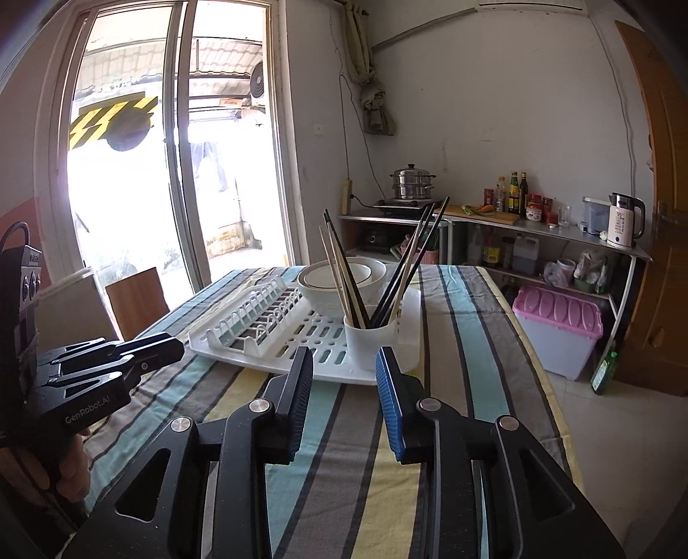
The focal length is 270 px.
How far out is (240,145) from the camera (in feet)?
9.085

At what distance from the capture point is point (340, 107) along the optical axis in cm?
145.6

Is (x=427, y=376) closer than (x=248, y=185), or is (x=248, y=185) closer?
(x=427, y=376)

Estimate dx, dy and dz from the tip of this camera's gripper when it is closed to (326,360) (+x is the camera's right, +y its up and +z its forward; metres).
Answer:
(-0.022, -0.062, 0.229)

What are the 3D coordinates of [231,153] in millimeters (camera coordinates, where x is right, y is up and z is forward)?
(-1320, 1621, 2692)

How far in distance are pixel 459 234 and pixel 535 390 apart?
4.111ft

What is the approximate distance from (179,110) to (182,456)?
148.7 centimetres

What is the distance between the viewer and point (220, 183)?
104.02 inches

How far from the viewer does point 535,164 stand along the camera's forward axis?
1.117 meters

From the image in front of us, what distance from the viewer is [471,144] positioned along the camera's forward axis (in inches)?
53.65

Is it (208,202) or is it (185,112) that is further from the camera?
(208,202)

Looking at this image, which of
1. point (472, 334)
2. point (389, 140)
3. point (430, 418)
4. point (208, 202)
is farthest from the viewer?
point (208, 202)

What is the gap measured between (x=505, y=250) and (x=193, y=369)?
1603mm

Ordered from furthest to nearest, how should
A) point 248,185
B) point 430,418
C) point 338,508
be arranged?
point 248,185, point 338,508, point 430,418

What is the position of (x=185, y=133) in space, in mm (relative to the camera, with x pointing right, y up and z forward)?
(-777, 775, 982)

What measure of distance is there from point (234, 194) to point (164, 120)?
75.71 inches

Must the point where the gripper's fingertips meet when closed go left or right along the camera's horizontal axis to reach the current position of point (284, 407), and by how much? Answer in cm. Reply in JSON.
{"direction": "left", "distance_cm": 2.0}

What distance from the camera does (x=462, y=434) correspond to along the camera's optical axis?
61 mm

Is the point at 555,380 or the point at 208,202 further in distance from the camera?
the point at 208,202

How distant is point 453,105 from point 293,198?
1243 millimetres

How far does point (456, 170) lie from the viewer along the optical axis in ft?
4.970

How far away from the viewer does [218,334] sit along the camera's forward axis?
40.6cm

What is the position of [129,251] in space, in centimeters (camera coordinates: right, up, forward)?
(-104.6, 18.4, 98.4)

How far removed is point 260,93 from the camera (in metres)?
2.003

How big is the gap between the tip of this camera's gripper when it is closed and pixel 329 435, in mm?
169

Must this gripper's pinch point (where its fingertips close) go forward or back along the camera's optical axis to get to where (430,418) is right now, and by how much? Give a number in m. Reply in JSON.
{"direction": "back", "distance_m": 0.059}

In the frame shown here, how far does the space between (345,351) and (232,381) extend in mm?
169
